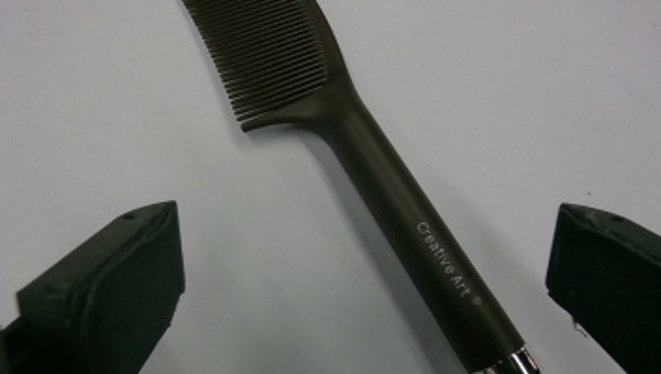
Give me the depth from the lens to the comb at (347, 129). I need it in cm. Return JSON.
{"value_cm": 14.5}
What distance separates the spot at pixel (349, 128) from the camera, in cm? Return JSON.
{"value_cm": 14.6}
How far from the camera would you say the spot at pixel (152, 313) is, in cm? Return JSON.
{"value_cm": 7.6}
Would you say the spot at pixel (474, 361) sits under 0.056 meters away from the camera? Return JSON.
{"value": false}
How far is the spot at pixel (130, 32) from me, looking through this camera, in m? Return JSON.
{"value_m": 0.165}
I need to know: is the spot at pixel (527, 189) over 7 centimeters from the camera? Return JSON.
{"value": true}
